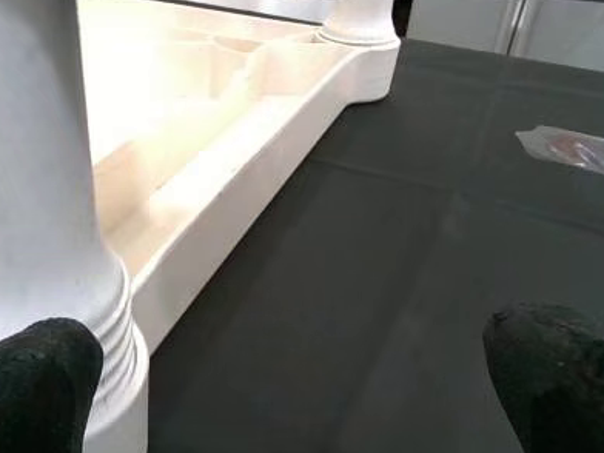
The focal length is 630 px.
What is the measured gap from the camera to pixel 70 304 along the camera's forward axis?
130 millimetres

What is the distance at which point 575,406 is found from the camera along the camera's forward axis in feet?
0.25

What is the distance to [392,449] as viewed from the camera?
193 mm

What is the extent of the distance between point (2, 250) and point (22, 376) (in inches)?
2.08

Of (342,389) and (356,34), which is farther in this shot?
(356,34)

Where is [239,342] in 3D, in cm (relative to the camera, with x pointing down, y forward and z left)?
(4.3, 22.9, 2.3)

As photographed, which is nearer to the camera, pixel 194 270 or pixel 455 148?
pixel 194 270

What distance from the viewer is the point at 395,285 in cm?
26.5

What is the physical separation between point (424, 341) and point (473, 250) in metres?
0.07

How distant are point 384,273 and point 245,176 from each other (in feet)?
0.24

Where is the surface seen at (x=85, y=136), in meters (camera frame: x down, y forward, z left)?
(-0.019, 0.127, 0.045)

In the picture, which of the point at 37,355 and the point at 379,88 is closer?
the point at 37,355

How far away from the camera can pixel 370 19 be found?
40.9cm

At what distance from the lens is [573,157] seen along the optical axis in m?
0.39

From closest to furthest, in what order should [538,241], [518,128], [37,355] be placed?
1. [37,355]
2. [538,241]
3. [518,128]

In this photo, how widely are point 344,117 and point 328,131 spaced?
0.02 metres

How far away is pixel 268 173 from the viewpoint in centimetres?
28.9

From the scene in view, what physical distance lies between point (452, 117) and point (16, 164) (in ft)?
1.16

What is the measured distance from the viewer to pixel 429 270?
278 mm

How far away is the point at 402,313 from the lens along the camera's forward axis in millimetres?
251

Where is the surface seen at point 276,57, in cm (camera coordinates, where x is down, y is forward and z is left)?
(-10.9, 41.4, 1.7)

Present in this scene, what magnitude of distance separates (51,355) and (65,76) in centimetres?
5.7

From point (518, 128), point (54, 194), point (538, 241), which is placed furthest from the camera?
point (518, 128)
